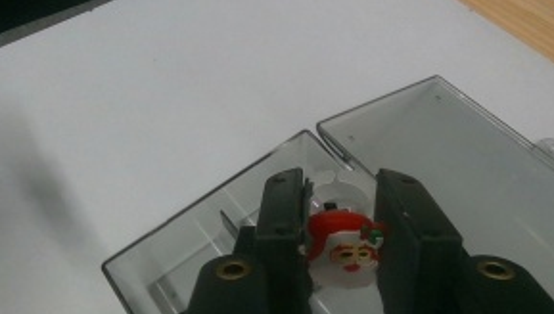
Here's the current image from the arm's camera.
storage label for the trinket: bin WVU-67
What's the z-distance of the surface at (499, 173) from the camera in centimetres?
Answer:
25.4 cm
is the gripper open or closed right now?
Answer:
partly closed, around a trinket
Who's closer to the camera, the surface at (194, 190) or the surface at (223, 27)?
Answer:
the surface at (194, 190)
Give me the depth of the small Santa-face trinket near (344, 246). I need it in centimetres.
Answer:
8.5 cm
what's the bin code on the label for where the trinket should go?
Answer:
the bin code is WVU-67.
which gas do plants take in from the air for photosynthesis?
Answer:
carbon dioxide
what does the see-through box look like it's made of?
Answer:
it looks like it's made of clear plastic.
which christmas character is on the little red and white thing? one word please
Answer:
santa
